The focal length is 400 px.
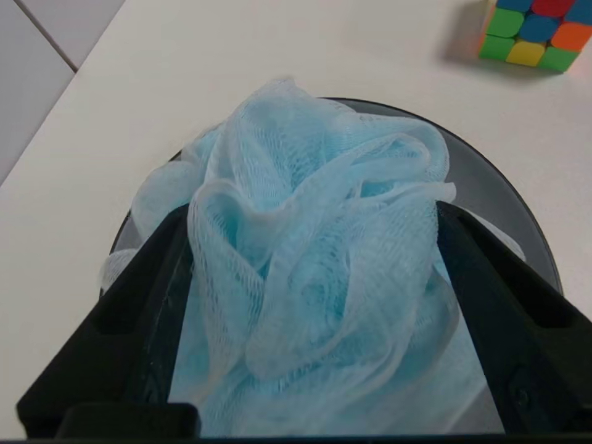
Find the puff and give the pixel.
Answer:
(312,277)

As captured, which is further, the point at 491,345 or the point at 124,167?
the point at 124,167

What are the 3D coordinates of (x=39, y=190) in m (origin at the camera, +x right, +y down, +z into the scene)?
(-0.177, -0.021, 0.266)

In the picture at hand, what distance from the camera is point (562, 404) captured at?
6.8cm

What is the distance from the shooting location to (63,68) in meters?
0.29

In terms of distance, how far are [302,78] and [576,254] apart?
199mm

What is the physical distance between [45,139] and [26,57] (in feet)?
0.18

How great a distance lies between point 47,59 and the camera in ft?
0.90

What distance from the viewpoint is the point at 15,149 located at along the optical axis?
271 mm

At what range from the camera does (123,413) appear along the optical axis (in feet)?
0.19

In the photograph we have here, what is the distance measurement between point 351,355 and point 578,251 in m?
0.18

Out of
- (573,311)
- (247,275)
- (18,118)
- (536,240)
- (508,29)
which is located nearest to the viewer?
(573,311)

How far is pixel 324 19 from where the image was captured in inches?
11.75

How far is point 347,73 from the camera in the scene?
278 mm

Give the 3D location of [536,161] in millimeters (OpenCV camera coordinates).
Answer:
(145, -36, 243)

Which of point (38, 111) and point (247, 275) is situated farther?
point (38, 111)

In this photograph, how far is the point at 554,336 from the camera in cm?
7.6

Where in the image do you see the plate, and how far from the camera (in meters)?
(484, 179), 0.225 meters

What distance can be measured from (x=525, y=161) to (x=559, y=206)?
0.106ft
